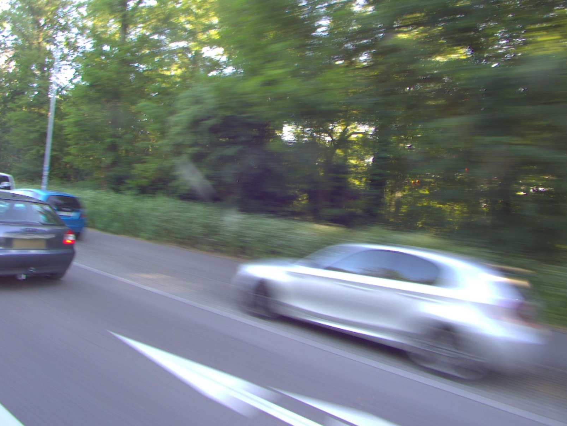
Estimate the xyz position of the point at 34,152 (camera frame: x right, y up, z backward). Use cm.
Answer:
(-1779, 411, -2447)

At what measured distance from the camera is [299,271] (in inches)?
205

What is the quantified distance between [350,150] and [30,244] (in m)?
7.35

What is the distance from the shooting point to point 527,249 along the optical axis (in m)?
7.89

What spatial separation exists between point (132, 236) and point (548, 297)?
1305 cm

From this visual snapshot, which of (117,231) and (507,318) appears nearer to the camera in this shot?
(507,318)

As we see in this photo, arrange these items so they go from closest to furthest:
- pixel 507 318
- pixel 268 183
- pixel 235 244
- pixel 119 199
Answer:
1. pixel 507 318
2. pixel 235 244
3. pixel 268 183
4. pixel 119 199

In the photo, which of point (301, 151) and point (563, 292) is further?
point (301, 151)

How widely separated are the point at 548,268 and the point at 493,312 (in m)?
4.99

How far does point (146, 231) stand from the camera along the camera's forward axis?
1348cm

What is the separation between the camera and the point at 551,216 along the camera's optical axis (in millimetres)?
7951

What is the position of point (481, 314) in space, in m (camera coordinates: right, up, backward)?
(2.25, -1.11, -4.03)

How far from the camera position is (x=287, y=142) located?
9.97 metres

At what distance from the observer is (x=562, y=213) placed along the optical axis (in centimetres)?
811

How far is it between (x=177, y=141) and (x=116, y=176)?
813 centimetres

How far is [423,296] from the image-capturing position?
170 inches

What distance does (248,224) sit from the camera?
37.6 feet

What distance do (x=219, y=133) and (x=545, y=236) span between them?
31.6 feet

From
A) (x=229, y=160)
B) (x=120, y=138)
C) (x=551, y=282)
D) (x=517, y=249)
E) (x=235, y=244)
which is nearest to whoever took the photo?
(x=551, y=282)

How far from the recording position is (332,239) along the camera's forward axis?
33.0 ft

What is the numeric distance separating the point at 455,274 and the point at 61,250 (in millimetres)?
5346

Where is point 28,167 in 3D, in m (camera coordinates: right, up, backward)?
(-18.96, 3.26, -25.51)
